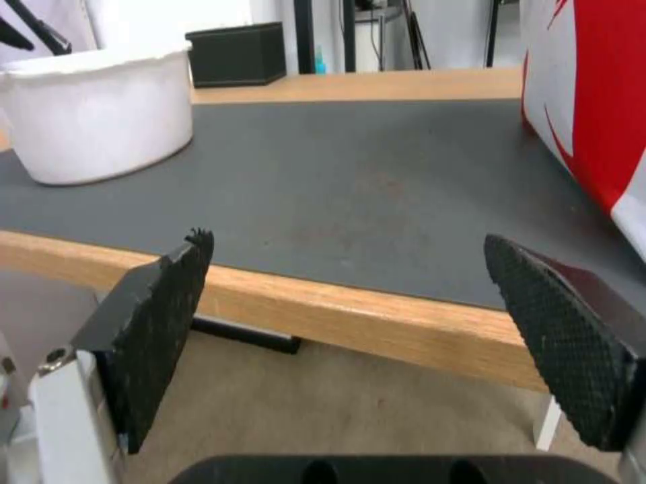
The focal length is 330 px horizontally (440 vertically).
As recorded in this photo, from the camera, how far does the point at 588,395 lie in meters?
0.08

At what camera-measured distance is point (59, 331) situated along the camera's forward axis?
3.780 feet

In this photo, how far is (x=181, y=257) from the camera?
10.7cm

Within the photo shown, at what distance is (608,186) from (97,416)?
0.27 m

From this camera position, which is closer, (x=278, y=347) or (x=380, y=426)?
(x=380, y=426)

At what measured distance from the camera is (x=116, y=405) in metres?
0.08

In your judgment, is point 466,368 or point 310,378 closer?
point 466,368

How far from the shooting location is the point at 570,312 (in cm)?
8.4

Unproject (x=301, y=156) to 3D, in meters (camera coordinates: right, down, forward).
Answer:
(-0.029, -0.076, 0.407)

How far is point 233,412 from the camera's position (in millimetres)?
1113

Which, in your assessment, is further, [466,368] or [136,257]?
[136,257]

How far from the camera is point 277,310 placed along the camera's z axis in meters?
0.24

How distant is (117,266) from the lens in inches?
10.99

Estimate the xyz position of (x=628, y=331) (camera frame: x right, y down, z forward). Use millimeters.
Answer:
(69, 16, 74)

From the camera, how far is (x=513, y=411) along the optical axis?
1004mm

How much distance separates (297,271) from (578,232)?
215mm

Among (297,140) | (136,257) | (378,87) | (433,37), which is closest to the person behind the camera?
(136,257)

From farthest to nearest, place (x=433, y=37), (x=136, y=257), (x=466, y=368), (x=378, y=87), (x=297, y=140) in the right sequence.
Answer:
(x=433, y=37), (x=378, y=87), (x=297, y=140), (x=136, y=257), (x=466, y=368)

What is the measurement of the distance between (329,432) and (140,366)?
103.4 cm

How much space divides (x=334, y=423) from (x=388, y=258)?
0.90m

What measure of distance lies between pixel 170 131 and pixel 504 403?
1.09 metres

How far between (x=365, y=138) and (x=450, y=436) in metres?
0.83

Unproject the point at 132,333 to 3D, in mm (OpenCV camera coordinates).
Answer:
(-47, 17, 80)
